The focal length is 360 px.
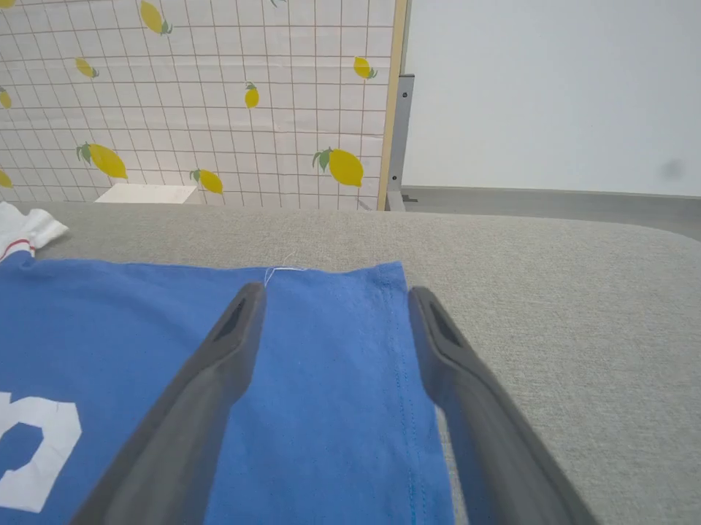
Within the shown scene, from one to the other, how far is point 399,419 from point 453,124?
0.826 m

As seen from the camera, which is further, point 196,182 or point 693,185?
point 693,185

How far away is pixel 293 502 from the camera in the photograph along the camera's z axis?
0.476 feet

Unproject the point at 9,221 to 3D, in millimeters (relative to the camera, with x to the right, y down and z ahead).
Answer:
(-319, -39, 302)

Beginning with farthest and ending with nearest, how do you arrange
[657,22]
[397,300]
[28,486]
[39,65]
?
1. [657,22]
2. [39,65]
3. [397,300]
4. [28,486]

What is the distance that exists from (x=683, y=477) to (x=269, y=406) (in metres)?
0.196

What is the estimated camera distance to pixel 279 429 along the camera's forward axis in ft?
0.550

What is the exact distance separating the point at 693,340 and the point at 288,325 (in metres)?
0.258

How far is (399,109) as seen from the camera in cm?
82.1

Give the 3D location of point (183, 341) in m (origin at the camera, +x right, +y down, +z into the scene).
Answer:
(-0.099, 0.047, 0.204)

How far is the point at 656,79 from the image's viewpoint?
794 millimetres

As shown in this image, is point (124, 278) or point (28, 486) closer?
point (28, 486)

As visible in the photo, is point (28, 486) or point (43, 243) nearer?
point (28, 486)

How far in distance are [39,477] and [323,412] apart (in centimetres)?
13.0

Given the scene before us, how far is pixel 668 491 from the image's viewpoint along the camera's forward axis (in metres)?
0.164

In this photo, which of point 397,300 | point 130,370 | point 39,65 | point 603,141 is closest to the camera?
point 130,370

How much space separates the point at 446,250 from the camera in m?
0.301

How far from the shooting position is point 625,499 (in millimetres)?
160

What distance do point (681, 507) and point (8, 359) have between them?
0.346 meters

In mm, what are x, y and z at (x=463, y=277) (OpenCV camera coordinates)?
(82, 11, 272)

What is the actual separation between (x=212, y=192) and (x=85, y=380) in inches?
27.18

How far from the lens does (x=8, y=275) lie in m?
0.238

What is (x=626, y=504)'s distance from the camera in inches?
6.25
